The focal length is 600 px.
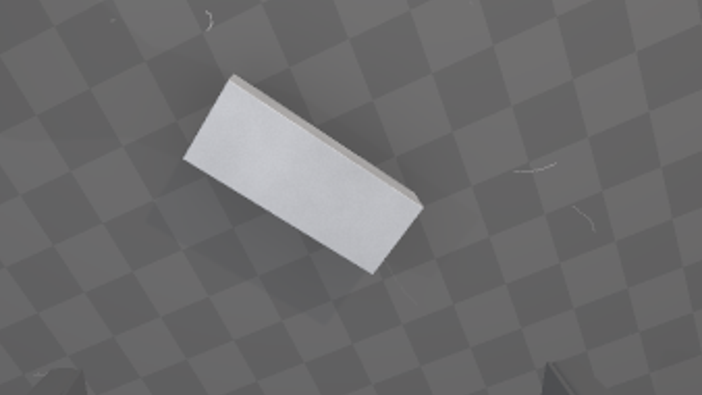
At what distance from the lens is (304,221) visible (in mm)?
220

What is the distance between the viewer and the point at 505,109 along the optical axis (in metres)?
0.23

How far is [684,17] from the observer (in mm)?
232

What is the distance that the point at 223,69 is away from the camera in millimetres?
222

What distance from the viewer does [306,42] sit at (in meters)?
0.22

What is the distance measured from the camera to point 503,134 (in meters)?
0.24

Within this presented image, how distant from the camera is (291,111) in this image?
0.23m

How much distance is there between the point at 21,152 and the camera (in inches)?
8.81
